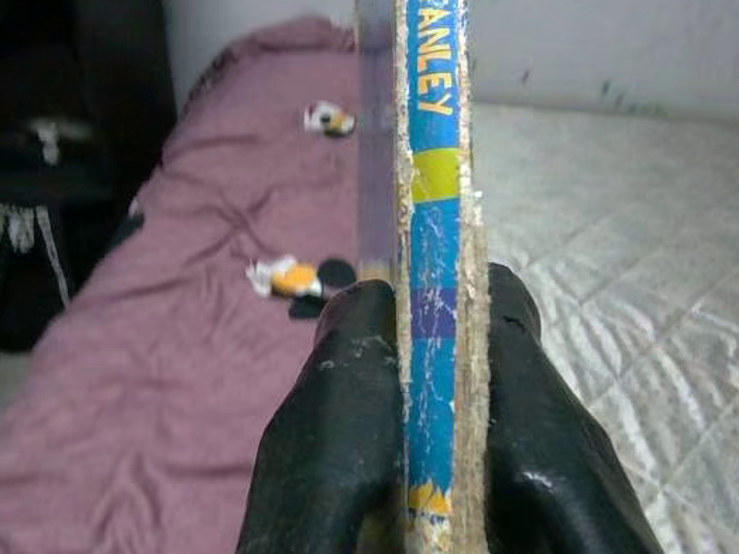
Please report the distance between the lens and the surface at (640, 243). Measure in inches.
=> around 32.4 inches
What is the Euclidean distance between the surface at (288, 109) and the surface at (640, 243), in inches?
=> around 24.2 inches
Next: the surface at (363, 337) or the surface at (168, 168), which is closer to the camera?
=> the surface at (363, 337)
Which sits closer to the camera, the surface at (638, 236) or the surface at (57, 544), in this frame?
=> the surface at (57, 544)
